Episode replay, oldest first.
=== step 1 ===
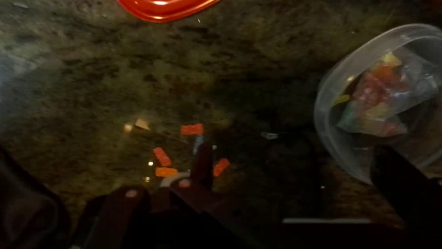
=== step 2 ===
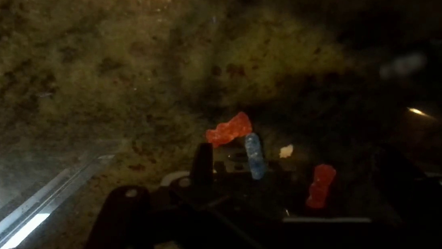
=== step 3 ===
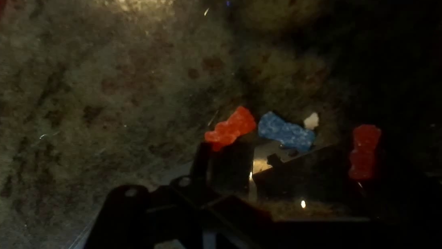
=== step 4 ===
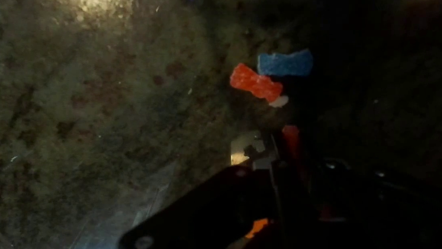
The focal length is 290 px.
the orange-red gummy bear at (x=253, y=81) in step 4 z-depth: 0.158 m
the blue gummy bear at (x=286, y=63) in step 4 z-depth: 0.157 m
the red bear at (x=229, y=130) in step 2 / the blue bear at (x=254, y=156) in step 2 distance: 0.022 m
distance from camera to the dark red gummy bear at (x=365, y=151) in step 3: 0.150 m
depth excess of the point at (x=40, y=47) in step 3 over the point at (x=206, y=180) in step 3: 0.031 m
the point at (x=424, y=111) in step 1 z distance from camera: 0.349 m
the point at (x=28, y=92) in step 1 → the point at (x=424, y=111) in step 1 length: 0.471 m
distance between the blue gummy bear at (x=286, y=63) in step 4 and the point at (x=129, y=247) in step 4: 0.117 m
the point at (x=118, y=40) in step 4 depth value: 0.157 m
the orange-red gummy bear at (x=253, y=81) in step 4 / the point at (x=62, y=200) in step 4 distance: 0.144 m
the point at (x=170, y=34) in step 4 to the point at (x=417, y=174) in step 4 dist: 0.176 m
